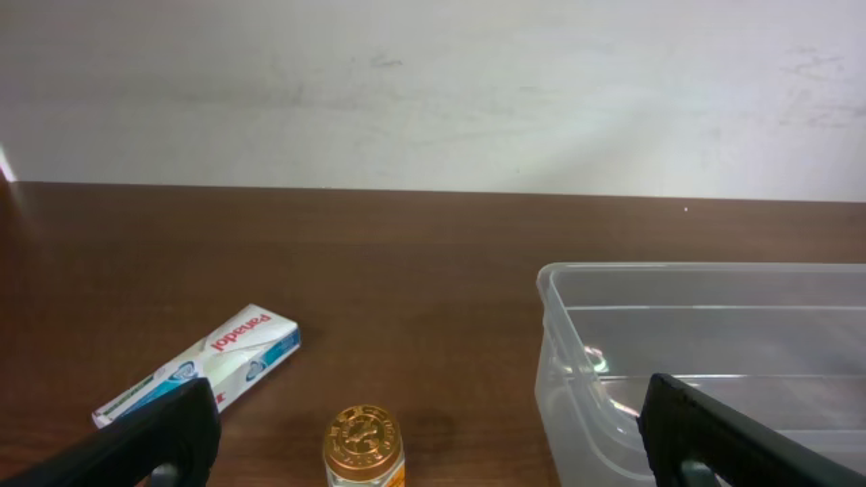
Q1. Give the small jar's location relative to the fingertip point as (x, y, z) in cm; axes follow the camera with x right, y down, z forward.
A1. -3.3, 7.2, 11.9

